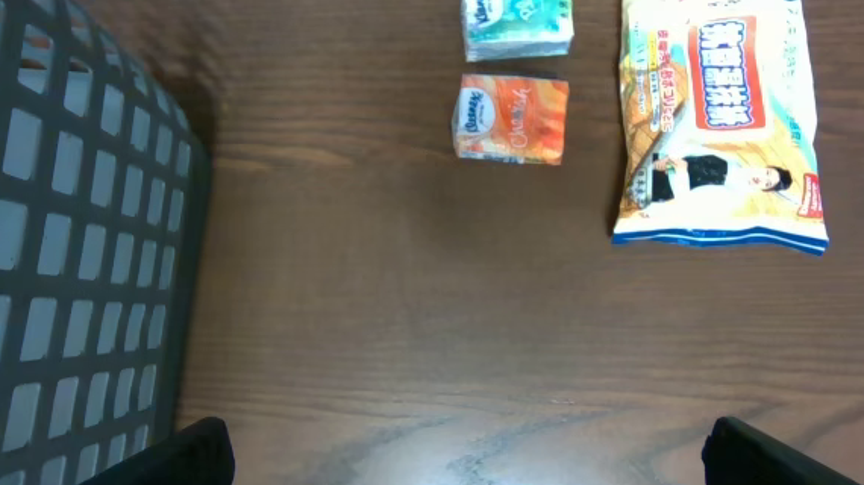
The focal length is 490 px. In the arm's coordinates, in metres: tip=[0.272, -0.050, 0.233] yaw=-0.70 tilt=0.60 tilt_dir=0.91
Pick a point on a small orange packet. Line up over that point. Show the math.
Small orange packet: pixel (511, 106)
Going straight down, the gripper lands at: (470, 372)
Error right in the image ≈ 0.027 m
Error up in the image ≈ 0.176 m
Image right, in the arm's axes = (cos(yaw), sin(yaw)) = (cos(-0.70), sin(-0.70)) = (0.765, -0.644)
Image up, in the arm's axes = (-sin(yaw), cos(yaw)) = (0.644, 0.765)
Move = error right * image right + error up * image up = 0.027 * (0.765, -0.644) + 0.176 * (0.644, 0.765) = (0.134, 0.117) m
New position = tip + move = (0.272, -0.050) + (0.134, 0.117) = (0.406, 0.067) m
Length of the move = sqrt(0.134^2 + 0.117^2) = 0.178 m
Lined up to begin with (within 0.02 m)? 0.178 >= 0.02, so no
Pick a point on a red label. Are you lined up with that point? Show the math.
Red label: pixel (729, 111)
Going straight down, the gripper lands at: (470, 372)
Error right in the image ≈ 0.165 m
Error up in the image ≈ 0.166 m
Image right, in the arm's axes = (cos(yaw), sin(yaw)) = (cos(-0.70), sin(-0.70)) = (0.765, -0.644)
Image up, in the arm's axes = (-sin(yaw), cos(yaw)) = (0.644, 0.765)
Move = error right * image right + error up * image up = 0.165 * (0.765, -0.644) + 0.166 * (0.644, 0.765) = (0.233, 0.021) m
New position = tip + move = (0.272, -0.050) + (0.233, 0.021) = (0.505, -0.029) m
Length of the move = sqrt(0.233^2 + 0.021^2) = 0.234 m
Lined up (within 0.02 m)? 0.234 >= 0.02, so no
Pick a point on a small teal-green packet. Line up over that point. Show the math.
Small teal-green packet: pixel (514, 28)
Going straight down, the gripper lands at: (470, 372)
Error right in the image ≈ 0.030 m
Error up in the image ≈ 0.232 m
Image right, in the arm's axes = (cos(yaw), sin(yaw)) = (cos(-0.70), sin(-0.70)) = (0.765, -0.644)
Image up, in the arm's axes = (-sin(yaw), cos(yaw)) = (0.644, 0.765)
Move = error right * image right + error up * image up = 0.030 * (0.765, -0.644) + 0.232 * (0.644, 0.765) = (0.172, 0.158) m
New position = tip + move = (0.272, -0.050) + (0.172, 0.158) = (0.444, 0.108) m
Length of the move = sqrt(0.172^2 + 0.158^2) = 0.234 m
Lined up to begin with (within 0.02 m)? 0.234 >= 0.02, so no
